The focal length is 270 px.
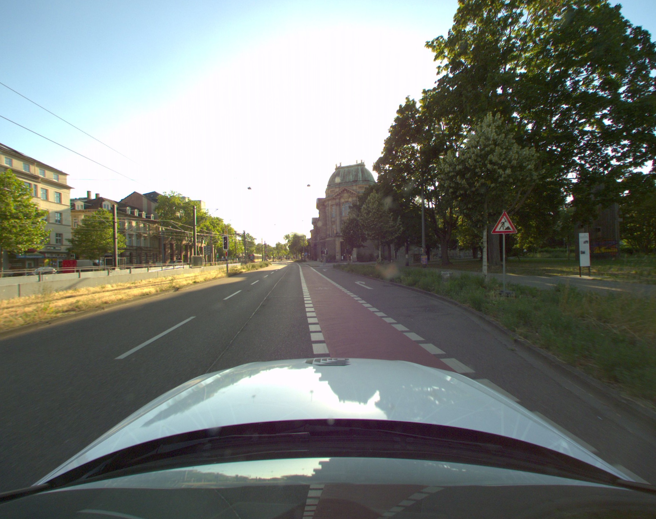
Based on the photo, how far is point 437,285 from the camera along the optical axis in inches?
415

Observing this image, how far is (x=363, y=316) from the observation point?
22.7 feet

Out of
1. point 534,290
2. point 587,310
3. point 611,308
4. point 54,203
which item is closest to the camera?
point 611,308

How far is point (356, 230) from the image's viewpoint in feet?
123

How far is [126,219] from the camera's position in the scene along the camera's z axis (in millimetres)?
63811

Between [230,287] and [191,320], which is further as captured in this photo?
[230,287]

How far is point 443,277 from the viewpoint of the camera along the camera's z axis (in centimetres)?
1394

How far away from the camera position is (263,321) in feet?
21.1

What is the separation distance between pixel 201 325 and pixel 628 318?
800 cm

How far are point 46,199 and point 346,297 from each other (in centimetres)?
5637

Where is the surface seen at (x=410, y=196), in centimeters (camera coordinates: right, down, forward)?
(820, -622, 2679)

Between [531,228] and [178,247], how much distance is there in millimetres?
78966

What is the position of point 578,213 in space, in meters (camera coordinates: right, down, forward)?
(18.04, -3.23, 19.47)

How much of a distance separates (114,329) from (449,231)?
96.0 ft

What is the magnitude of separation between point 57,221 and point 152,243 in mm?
31502

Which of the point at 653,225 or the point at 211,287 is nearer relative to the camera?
the point at 211,287

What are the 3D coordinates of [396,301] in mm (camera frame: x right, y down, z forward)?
(2383, 1425, 9314)

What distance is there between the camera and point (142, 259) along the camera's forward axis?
69.9 meters

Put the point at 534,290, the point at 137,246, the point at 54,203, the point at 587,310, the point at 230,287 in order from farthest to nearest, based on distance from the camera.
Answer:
the point at 137,246 → the point at 54,203 → the point at 230,287 → the point at 534,290 → the point at 587,310

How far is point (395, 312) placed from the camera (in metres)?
7.39

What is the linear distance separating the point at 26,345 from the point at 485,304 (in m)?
9.79

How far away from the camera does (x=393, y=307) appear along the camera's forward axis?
321 inches

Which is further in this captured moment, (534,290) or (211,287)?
(211,287)
